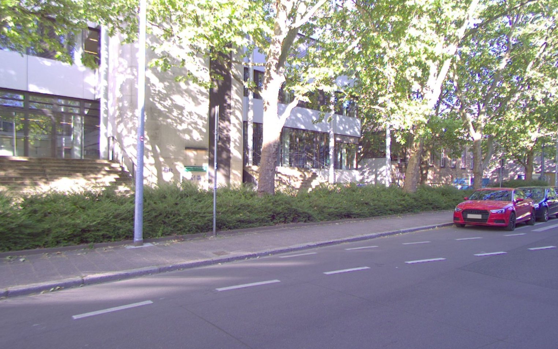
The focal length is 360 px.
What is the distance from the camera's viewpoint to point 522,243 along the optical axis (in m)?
9.21

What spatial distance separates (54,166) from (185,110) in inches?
244

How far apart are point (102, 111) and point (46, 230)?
9921 mm

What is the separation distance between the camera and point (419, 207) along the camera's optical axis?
16495mm

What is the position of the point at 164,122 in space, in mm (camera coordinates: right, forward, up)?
(-5356, 16866, 2317)

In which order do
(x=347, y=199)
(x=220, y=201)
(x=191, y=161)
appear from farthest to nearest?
1. (x=191, y=161)
2. (x=347, y=199)
3. (x=220, y=201)

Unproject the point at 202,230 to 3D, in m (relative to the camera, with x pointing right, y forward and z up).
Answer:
(-1.95, 9.21, -1.39)

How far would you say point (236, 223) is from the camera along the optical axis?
392 inches

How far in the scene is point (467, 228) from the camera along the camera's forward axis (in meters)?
12.6

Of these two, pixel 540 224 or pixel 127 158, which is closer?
pixel 540 224

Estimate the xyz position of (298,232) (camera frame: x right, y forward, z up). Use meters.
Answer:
(0.54, 10.15, -1.55)

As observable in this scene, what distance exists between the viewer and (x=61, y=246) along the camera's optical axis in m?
7.00

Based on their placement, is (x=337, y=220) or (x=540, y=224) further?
(x=540, y=224)

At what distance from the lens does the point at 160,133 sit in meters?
16.7

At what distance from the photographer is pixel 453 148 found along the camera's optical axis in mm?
48048

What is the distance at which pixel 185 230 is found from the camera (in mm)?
8934

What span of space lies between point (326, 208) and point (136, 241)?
22.3 ft

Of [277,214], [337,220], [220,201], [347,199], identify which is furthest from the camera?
[347,199]

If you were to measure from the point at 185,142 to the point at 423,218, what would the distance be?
36.6 feet

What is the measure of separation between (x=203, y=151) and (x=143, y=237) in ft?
34.5

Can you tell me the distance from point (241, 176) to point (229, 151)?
1.68 m

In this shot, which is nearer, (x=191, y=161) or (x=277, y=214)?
(x=277, y=214)

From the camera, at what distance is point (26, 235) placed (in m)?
6.81
